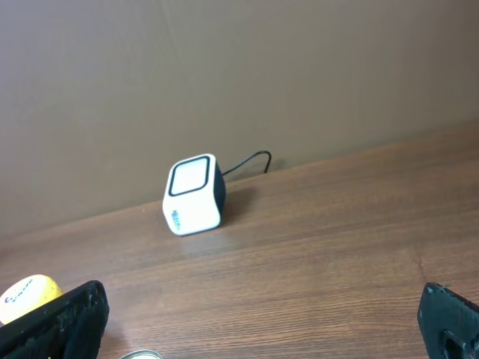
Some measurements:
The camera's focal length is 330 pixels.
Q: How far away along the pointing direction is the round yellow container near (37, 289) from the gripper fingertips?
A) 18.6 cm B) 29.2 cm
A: A
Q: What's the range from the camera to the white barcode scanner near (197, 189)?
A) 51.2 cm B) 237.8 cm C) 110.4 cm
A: A
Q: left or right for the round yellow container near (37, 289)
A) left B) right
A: A
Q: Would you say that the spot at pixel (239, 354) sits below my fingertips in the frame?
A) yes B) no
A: A
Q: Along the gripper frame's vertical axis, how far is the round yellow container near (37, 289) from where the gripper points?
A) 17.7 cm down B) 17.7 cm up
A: A
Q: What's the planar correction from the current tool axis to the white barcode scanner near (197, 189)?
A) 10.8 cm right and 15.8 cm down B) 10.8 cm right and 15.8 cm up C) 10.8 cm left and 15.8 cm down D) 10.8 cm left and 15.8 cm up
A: C
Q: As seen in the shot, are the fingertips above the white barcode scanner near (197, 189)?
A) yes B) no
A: B
